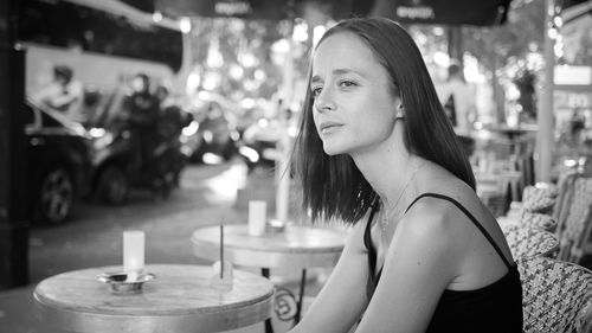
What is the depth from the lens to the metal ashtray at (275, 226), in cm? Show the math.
Opposite edges: (266, 226), (285, 226)
True span across the line of sight ~ 12.2 cm
Span in the image = 285 - 266 = 19 px
Focal length ~ 830 px
Distance from the camera = focal length * true span / span in the image = 830 * 12.2 / 19 = 532.9 cm
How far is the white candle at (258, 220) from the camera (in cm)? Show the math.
Opposite edges: (257, 200), (256, 236)
True span across the line of sight ~ 21.6 cm
Span in the image = sqrt((257 - 256)**2 + (236 - 200)**2) = 36 px
Distance from the camera = focal length * true span / span in the image = 830 * 21.6 / 36 = 498.0 cm
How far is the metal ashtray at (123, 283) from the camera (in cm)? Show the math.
Opposite edges: (96, 278), (154, 278)
True span across the line of sight ~ 23.1 cm
Span in the image = 154 - 96 = 58 px
Distance from the camera = focal length * true span / span in the image = 830 * 23.1 / 58 = 330.6 cm
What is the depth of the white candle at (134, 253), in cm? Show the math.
Opposite edges: (134, 230), (134, 271)
True span across the line of sight ~ 18.0 cm
Span in the image = 271 - 230 = 41 px
Distance from the camera = focal length * true span / span in the image = 830 * 18.0 / 41 = 364.4 cm
